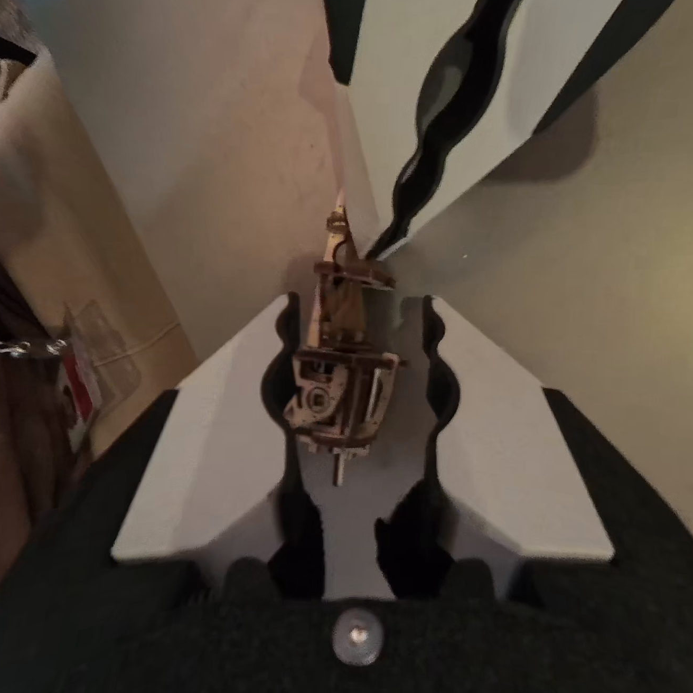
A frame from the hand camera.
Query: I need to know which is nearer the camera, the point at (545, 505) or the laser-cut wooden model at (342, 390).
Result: point at (545, 505)
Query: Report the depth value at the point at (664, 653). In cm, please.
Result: 5.0
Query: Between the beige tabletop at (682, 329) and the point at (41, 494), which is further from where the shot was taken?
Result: point at (41, 494)
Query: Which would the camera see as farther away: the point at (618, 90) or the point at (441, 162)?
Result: point at (618, 90)
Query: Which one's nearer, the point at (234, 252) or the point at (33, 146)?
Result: point at (234, 252)
